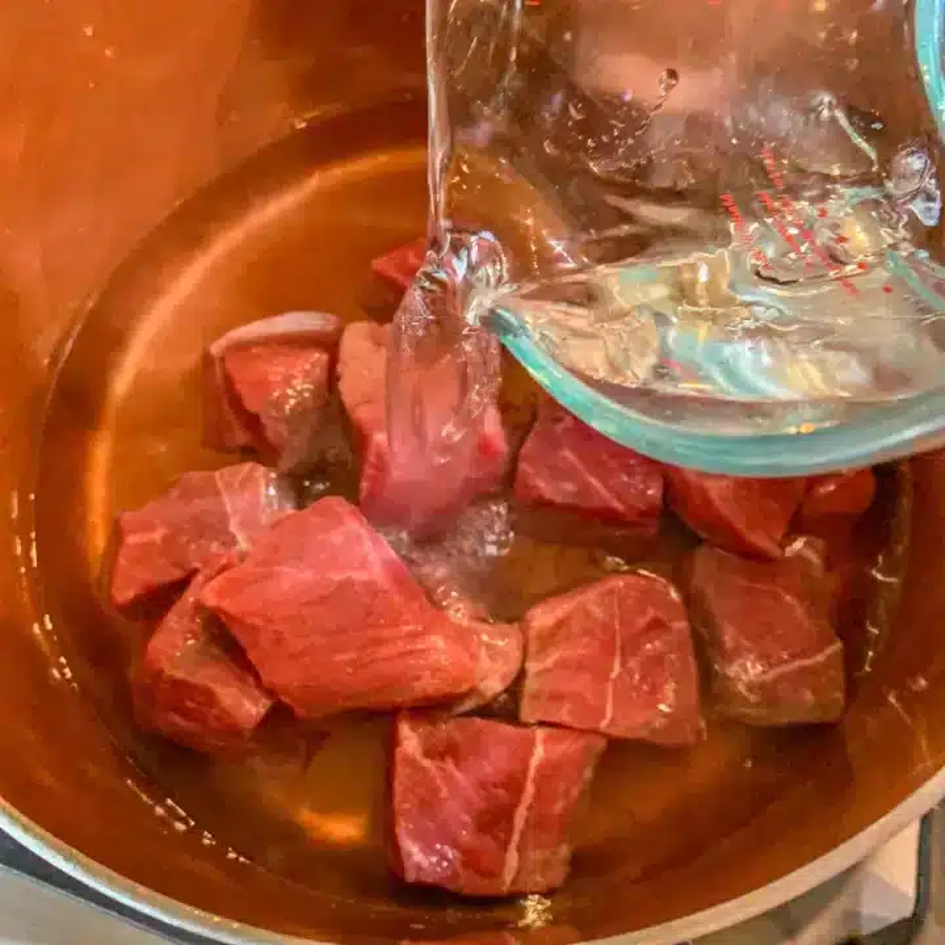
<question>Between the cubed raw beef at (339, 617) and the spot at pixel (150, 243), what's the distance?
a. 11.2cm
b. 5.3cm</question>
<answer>a</answer>
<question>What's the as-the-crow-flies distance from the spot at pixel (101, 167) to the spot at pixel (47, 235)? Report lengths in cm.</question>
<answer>2.0cm</answer>
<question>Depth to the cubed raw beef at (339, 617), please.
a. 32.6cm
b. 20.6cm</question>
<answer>a</answer>
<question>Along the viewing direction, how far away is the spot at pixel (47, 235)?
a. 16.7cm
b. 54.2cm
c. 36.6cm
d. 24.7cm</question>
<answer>c</answer>
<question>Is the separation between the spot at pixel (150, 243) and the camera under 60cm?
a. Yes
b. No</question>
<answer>a</answer>
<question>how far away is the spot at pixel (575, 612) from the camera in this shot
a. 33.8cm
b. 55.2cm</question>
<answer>a</answer>
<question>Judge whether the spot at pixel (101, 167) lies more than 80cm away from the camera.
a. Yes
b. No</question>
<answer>b</answer>
